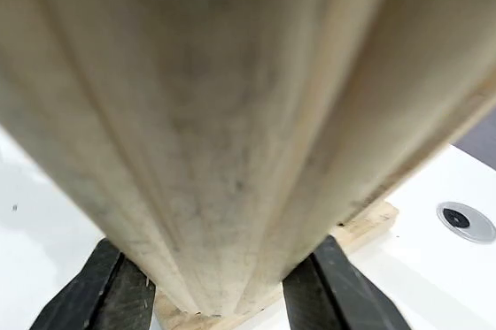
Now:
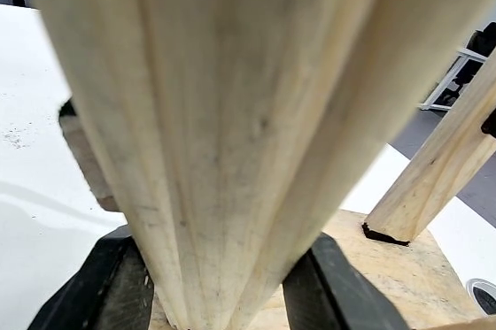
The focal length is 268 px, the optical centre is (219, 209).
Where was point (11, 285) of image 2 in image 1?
[87, 245]
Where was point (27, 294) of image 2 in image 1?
hidden
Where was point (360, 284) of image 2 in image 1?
on the gripper
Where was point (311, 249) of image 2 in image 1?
on the gripper
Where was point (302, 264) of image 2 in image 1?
on the gripper
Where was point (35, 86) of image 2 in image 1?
hidden
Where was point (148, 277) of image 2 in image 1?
on the gripper
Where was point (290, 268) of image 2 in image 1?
on the gripper
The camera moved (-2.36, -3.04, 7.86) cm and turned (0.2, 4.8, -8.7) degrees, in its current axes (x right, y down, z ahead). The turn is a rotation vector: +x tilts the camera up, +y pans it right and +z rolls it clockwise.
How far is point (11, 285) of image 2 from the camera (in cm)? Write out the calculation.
In image 1: (87, 245)
Lens distortion: small
With the camera's turn undone = (87, 245) rotated by (-0.2, -4.8, 8.7) degrees = (54, 225)
Shift in y = 225 - 285 = -60 px
Pixels from centre = 225 - 209 = 16 px
Depth = (focal length · move down - pixels from centre · move ahead) / shift = (268 · (-3.04) - 16 · 7.86) / (-60) = (-814.72 - 125.76) / (-60) = -940.48 / (-60) = 15.7 cm
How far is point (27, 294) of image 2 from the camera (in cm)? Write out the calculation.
In image 1: hidden, so can't triangulate
Depth ≈ 15.5 cm
